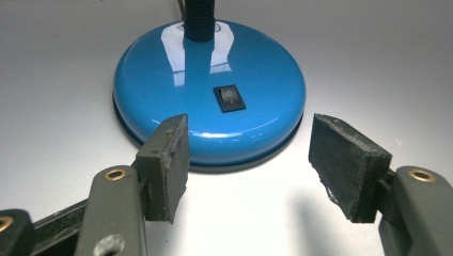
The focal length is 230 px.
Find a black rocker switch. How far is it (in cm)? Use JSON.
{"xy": [230, 100], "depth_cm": 14.5}
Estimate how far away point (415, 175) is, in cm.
6.4
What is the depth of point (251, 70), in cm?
16.6
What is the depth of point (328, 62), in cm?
22.5
